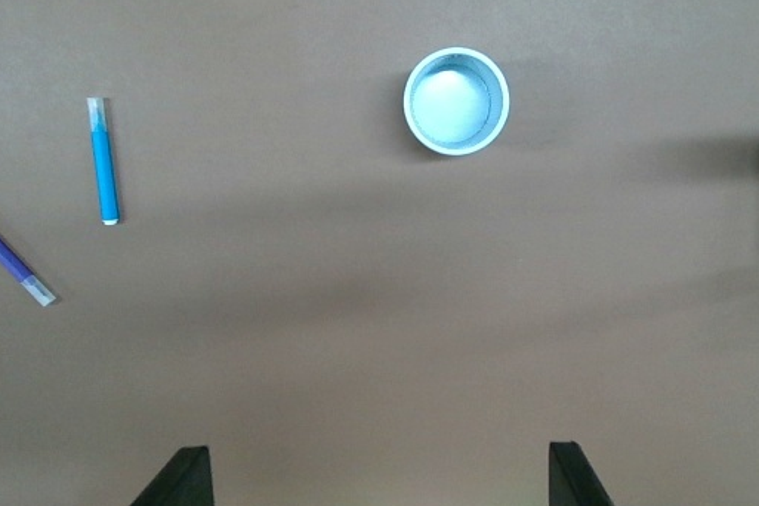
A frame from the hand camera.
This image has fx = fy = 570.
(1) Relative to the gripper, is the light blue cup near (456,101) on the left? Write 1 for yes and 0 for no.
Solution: 0
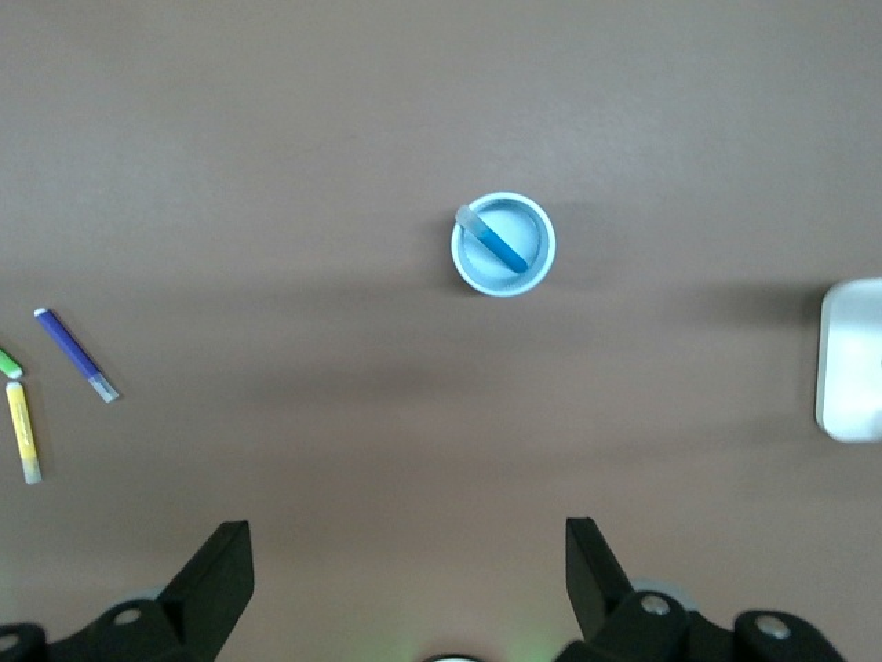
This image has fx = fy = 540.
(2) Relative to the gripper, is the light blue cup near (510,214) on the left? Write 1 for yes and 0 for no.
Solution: 0
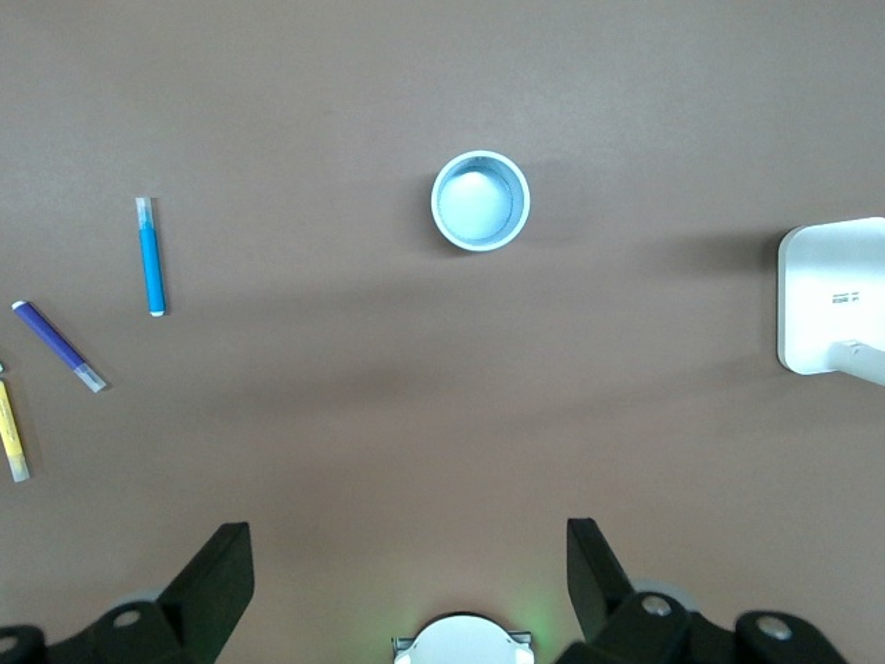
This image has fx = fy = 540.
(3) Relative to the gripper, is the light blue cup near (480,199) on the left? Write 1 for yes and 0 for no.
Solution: 0
